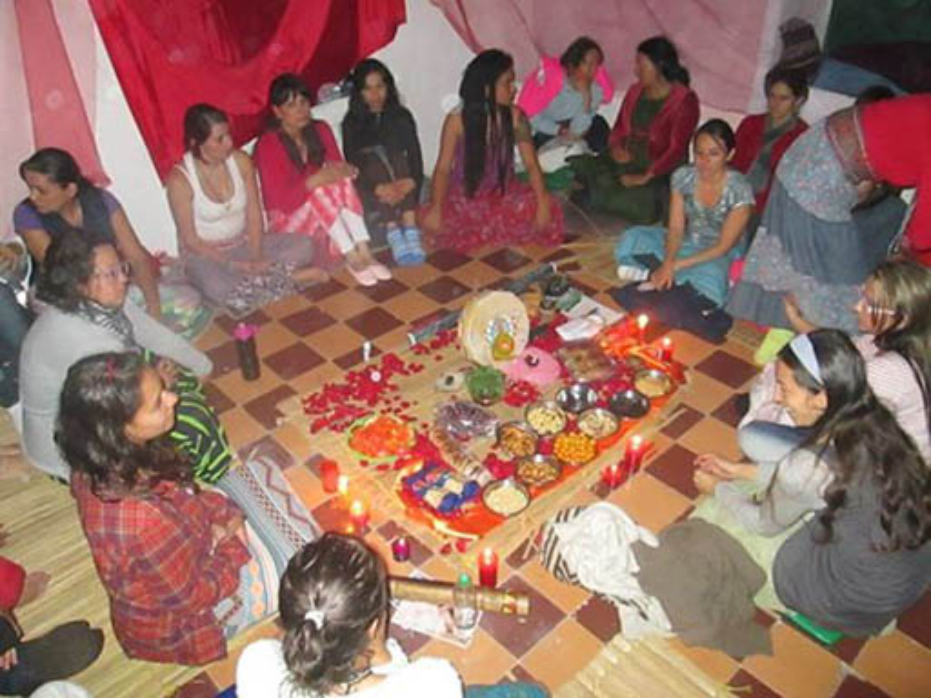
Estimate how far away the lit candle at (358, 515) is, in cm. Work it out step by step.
Opposite edges: (358, 500), (358, 534)
Physical size ≈ 16.2 cm
Size in the image = 534 − 500 = 34 px
Focal length ≈ 720 px
Distance = focal length × physical size / size in the image = 720 × 16.2 / 34 = 343.1 cm
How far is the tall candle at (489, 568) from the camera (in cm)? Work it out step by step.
Opposite edges: (488, 547), (488, 588)
Physical size ≈ 17.0 cm
Size in the image = 588 − 547 = 41 px
Distance = focal length × physical size / size in the image = 720 × 17.0 / 41 = 298.5 cm
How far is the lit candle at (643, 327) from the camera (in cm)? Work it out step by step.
Opposite edges: (646, 314), (640, 342)
Physical size ≈ 17.9 cm
Size in the image = √((646 − 640)² + (342 − 314)²) = 29 px
Distance = focal length × physical size / size in the image = 720 × 17.9 / 29 = 444.4 cm
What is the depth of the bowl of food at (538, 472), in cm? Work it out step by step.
Opposite edges: (515, 470), (561, 470)
Physical size ≈ 22.5 cm
Size in the image = 561 − 515 = 46 px
Distance = focal length × physical size / size in the image = 720 × 22.5 / 46 = 352.2 cm
